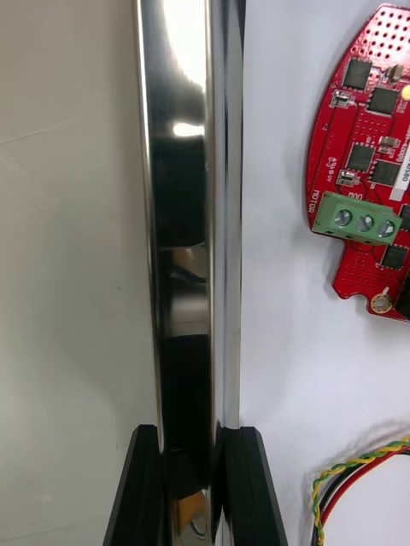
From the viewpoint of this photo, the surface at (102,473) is 4.6 inches away.
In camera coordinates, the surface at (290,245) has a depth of 3.8 inches.
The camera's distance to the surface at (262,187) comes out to 3.6 inches.
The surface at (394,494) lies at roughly 5.1 inches from the camera.
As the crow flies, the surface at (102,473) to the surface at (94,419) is 0.9 inches.
